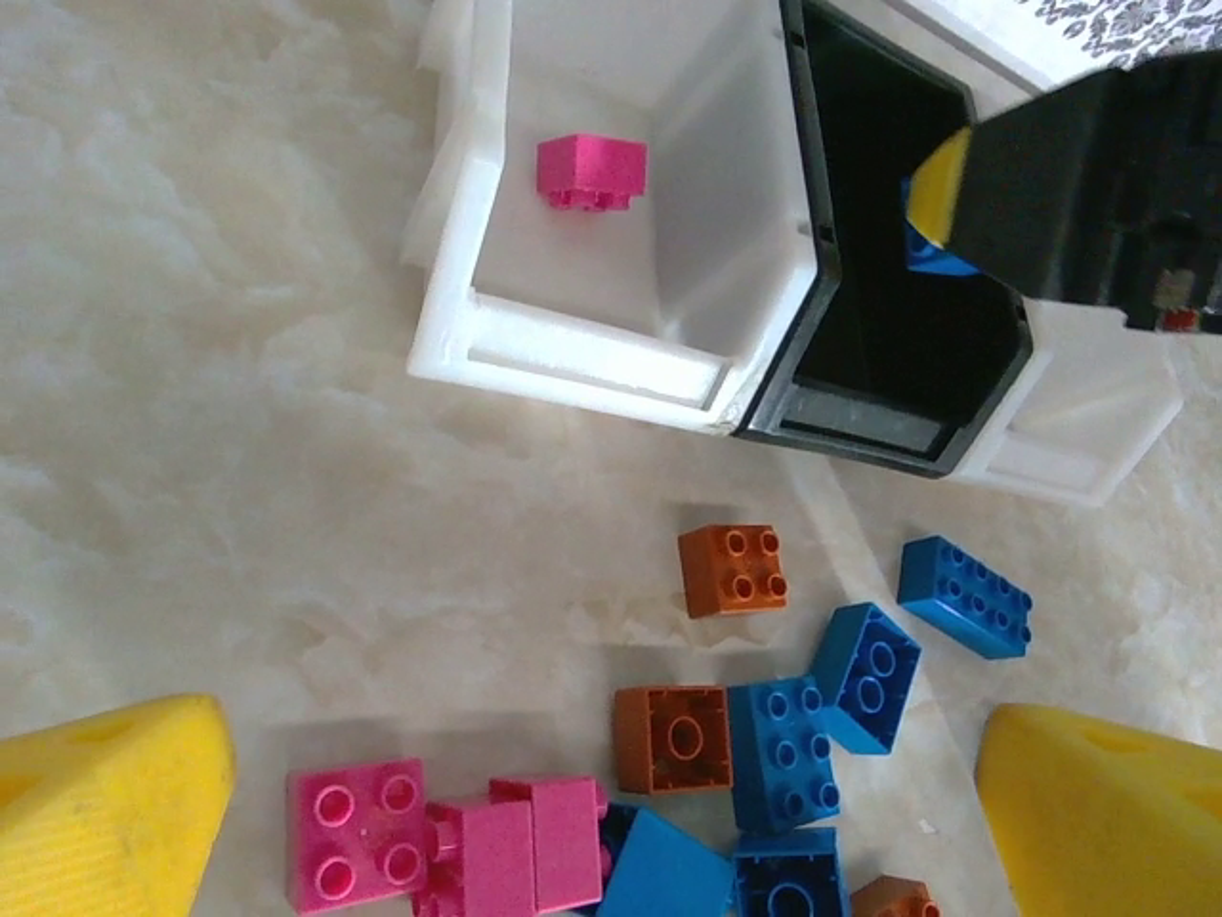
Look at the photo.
- right or left: where does the blue brick at column 948, row 587 have to go to get to the pink brick at column 354, row 816?
A) right
B) left
- B) left
- Would the blue brick at column 948, row 587 turn out narrow enough for fingers spreading to 1.4 cm?
A) No
B) Yes
- A) No
- Which vertical direction in the frame gets the pink brick at column 354, row 816 over to the blue brick at column 948, row 587?
A) down
B) up
- B) up
- Okay, so there's the pink brick at column 354, row 816. Is the blue brick at column 948, row 587 farther from the camera than that, or closer?
A) closer
B) farther
- B) farther
